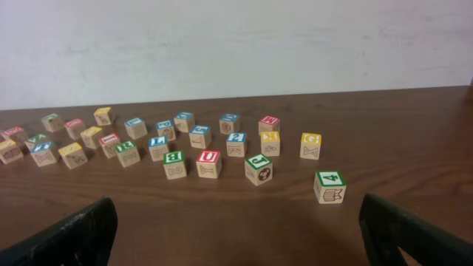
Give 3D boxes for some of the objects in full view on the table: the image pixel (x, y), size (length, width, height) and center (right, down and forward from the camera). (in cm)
- wooden alphabet block: [329, 187]; [3.2, 2.6, 3.0]; [12.0, 7.3, 31.3] cm
- wooden alphabet block: [259, 168]; [3.2, 2.9, 3.1]; [3.2, 5.5, 35.2] cm

